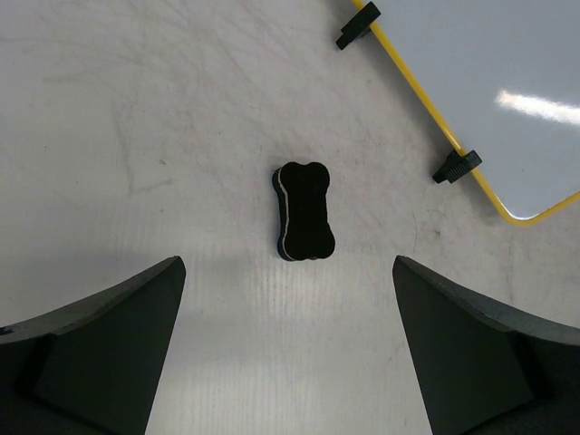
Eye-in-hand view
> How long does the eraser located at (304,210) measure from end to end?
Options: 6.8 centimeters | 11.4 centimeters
6.8 centimeters
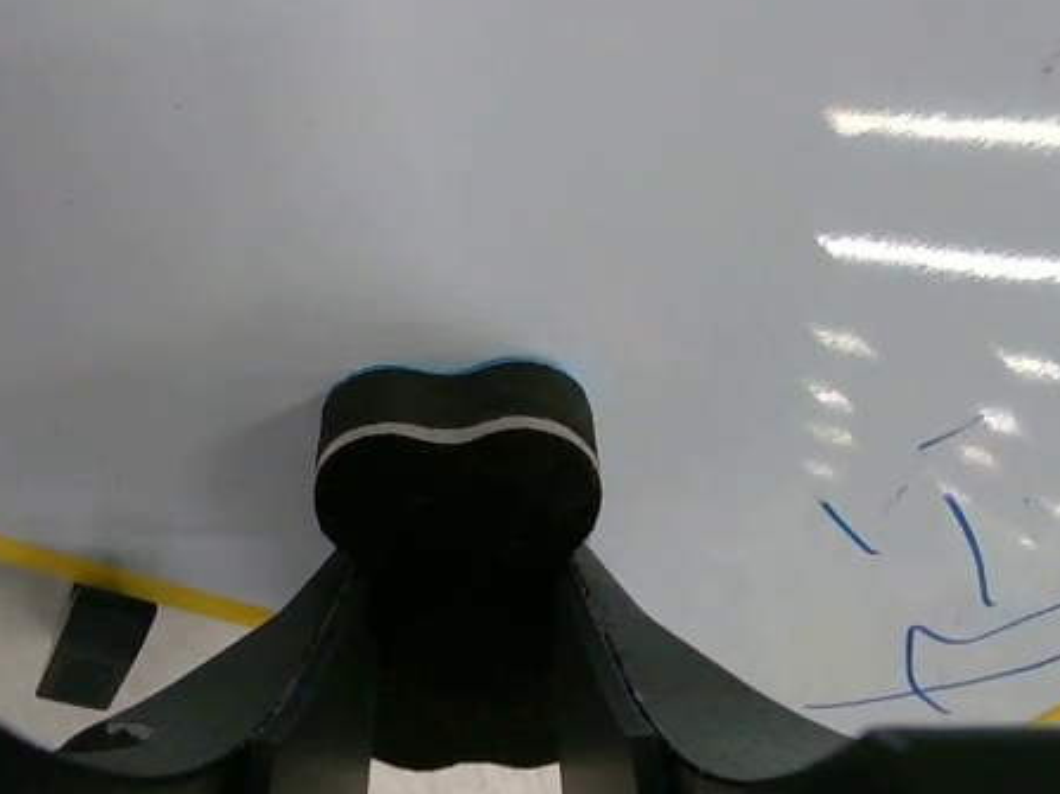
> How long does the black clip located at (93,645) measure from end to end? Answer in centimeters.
2.1 centimeters
